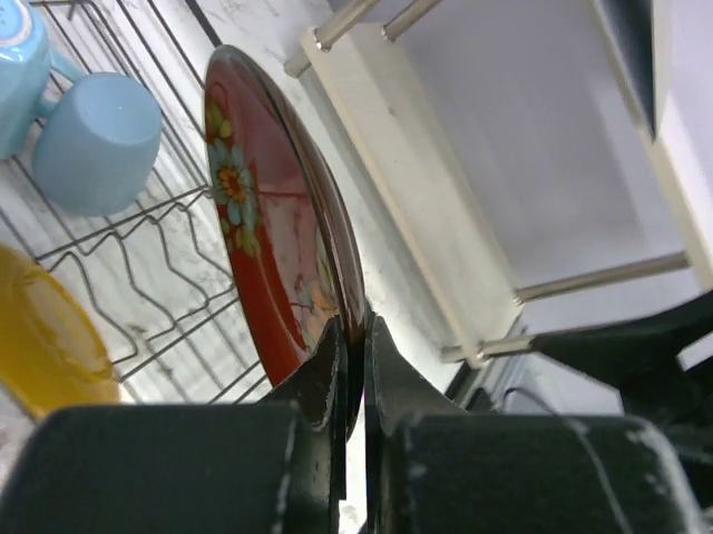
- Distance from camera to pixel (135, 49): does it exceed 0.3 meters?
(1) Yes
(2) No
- (1) Yes
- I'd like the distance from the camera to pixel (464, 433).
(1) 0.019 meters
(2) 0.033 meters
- (2) 0.033 meters
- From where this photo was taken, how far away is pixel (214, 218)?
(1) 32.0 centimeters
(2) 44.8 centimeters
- (2) 44.8 centimeters
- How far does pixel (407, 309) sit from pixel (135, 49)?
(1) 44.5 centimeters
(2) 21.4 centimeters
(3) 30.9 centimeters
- (1) 44.5 centimeters
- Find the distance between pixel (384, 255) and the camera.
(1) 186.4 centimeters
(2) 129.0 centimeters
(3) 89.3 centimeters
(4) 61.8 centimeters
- (4) 61.8 centimeters
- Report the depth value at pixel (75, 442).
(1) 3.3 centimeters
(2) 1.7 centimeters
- (1) 3.3 centimeters
